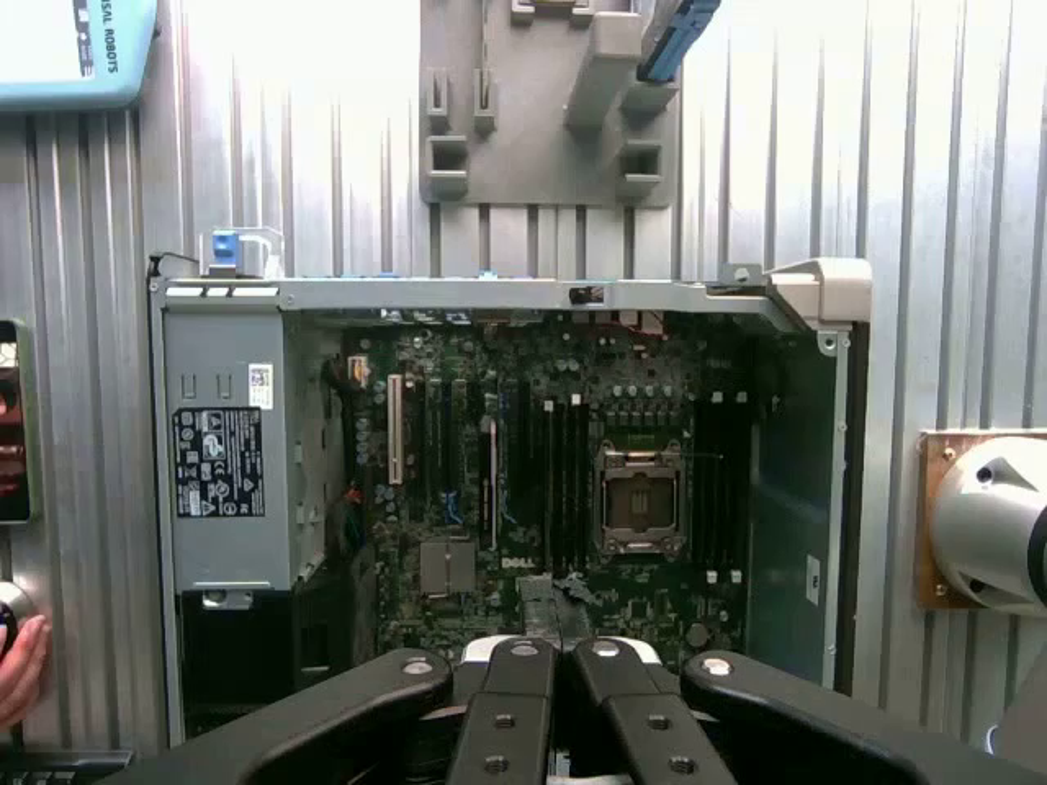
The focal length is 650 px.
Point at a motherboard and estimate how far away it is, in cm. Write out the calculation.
Position in the image: (550, 465)
Edge pixels: (346, 478), (749, 493)
Apparent size = √((749 − 346)² + (493 − 478)²) = 403 px
Physical size ≈ 18.9 cm
Depth = focal length × physical size ÷ apparent size = 650 × 18.9 ÷ 403 = 30.5 cm
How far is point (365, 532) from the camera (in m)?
0.294
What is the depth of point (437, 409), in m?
0.294
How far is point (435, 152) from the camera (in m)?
0.294
